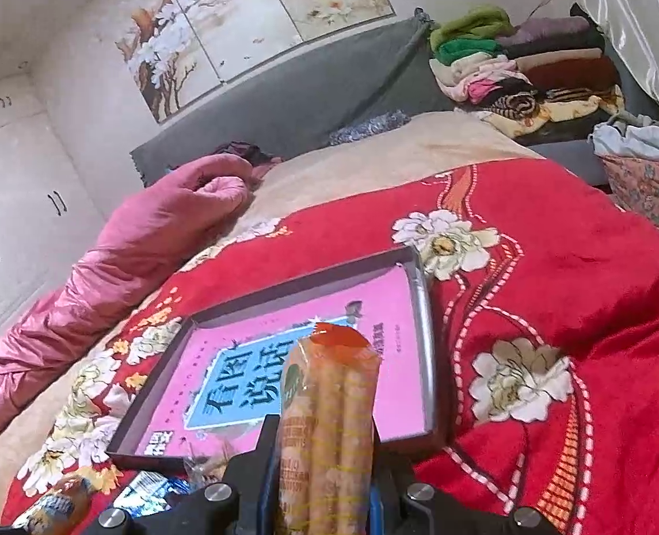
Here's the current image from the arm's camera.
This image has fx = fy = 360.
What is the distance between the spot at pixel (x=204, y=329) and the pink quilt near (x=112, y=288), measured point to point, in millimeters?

499 mm

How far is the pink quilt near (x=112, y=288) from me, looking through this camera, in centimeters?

76.5 cm

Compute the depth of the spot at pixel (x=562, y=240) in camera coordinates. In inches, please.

11.2 in

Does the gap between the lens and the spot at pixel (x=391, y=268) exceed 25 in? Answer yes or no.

no

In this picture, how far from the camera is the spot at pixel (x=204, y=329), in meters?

0.440 m

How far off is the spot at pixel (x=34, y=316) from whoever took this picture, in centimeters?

67.9 cm

